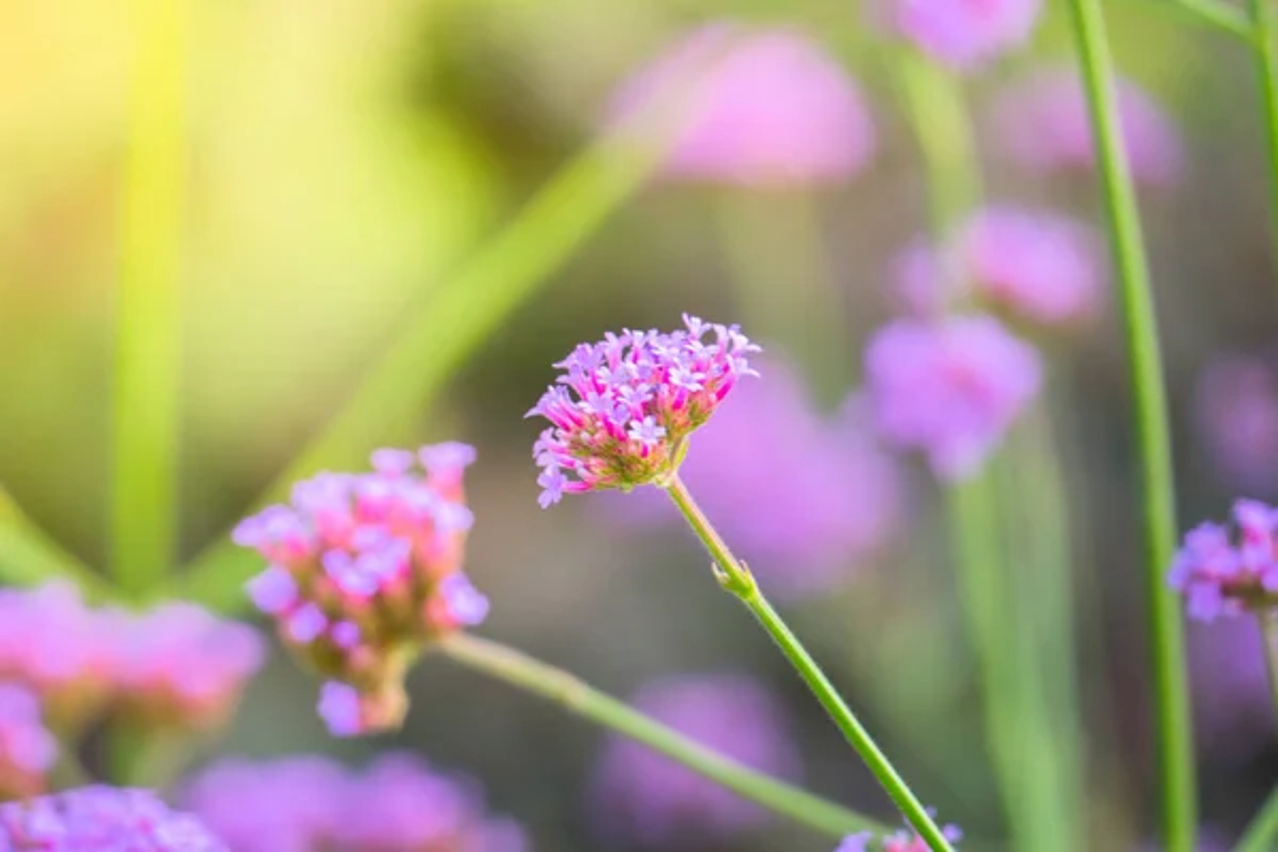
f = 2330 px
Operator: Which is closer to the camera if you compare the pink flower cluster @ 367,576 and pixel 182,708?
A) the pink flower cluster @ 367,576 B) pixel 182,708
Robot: A
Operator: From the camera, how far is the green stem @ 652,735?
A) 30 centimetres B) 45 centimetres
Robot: A
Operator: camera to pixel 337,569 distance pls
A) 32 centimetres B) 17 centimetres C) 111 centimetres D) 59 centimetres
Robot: A
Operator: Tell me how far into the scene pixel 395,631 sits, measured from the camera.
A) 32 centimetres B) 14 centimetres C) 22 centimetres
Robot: A
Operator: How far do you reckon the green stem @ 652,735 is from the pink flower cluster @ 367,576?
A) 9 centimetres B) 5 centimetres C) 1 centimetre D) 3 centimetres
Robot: B
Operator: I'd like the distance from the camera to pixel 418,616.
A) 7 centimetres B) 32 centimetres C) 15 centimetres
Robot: B
